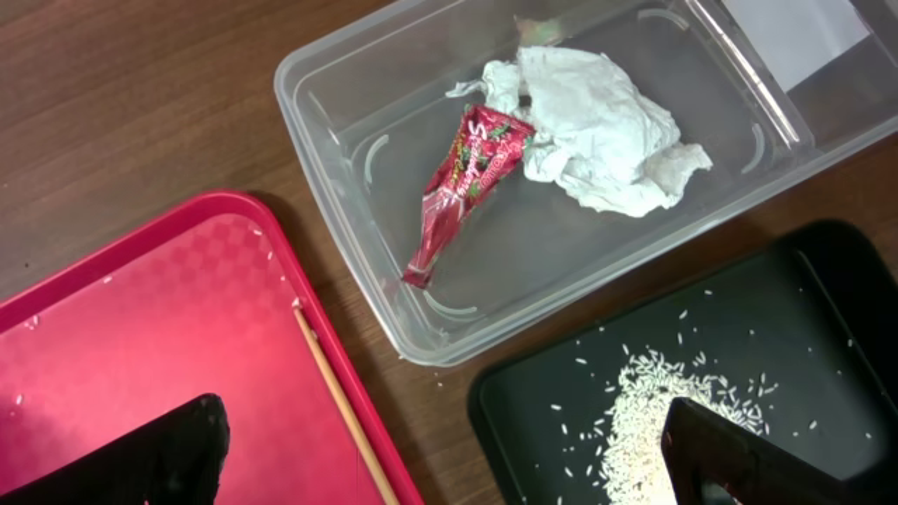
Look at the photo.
Query: Measure how far the black tray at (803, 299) is from the gripper's fingertips.
(a) 59.2 centimetres
(b) 32.9 centimetres
Result: b
Query: Measure how far the red snack wrapper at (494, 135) is from the gripper's fingertips.
(a) 6.0 centimetres
(b) 12.3 centimetres
(c) 51.8 centimetres
(d) 25.3 centimetres
Result: d
Query: Measure how far the white tissue at (606, 152) is from the gripper's fingertips.
(a) 32.2 centimetres
(b) 22.6 centimetres
(c) 15.9 centimetres
Result: b
